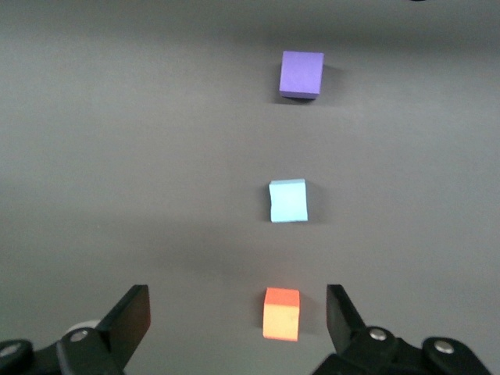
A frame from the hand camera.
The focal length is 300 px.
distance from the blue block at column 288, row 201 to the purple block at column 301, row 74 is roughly 206 millimeters
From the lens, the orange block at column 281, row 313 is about 531 millimeters away.
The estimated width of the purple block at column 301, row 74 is 64 millimeters.
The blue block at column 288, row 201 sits 518 millimeters from the camera.
